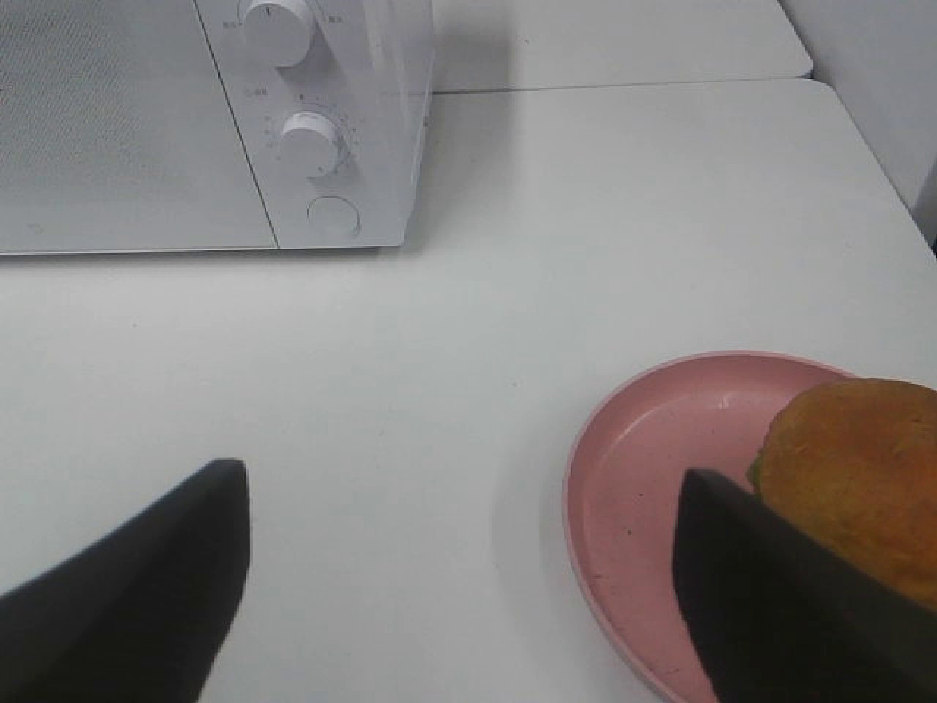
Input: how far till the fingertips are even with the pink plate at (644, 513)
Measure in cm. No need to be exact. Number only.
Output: 20
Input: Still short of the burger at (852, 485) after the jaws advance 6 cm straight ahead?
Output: yes
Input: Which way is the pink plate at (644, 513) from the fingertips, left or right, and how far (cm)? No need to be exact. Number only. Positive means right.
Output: +9
